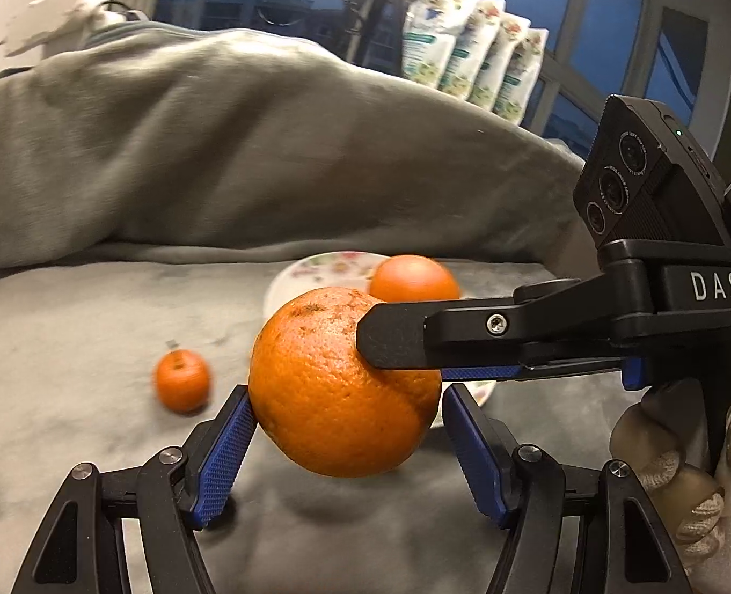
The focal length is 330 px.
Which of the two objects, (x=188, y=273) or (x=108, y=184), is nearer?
(x=108, y=184)

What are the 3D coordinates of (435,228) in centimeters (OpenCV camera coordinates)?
(8.3, -8.1, 37.9)

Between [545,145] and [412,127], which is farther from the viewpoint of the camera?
[545,145]

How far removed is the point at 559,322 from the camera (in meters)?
0.062

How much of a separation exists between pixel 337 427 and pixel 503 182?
1.226ft

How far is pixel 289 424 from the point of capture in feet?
0.312

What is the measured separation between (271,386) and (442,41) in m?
0.512

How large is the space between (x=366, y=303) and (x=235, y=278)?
19.5 centimetres

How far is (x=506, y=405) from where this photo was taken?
23.6 centimetres

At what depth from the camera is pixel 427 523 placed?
0.492ft

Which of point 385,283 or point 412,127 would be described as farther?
point 412,127

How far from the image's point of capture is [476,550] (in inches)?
5.45

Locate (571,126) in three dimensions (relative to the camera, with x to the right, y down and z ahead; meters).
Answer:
(1.057, -0.864, 1.267)

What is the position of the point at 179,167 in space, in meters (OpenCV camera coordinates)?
(-0.149, -0.106, 0.221)

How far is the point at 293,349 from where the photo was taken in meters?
0.100

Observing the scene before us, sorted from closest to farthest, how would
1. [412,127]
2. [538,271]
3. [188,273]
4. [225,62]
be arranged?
[225,62]
[188,273]
[412,127]
[538,271]

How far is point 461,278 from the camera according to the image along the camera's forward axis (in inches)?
14.80

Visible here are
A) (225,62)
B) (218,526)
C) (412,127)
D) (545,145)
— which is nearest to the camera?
(218,526)

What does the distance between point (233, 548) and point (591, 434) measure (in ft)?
0.947

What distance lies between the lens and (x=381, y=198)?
32.6 cm

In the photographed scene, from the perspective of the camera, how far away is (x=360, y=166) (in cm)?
28.6

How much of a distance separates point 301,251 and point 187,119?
17.2 centimetres

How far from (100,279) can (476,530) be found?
0.338m
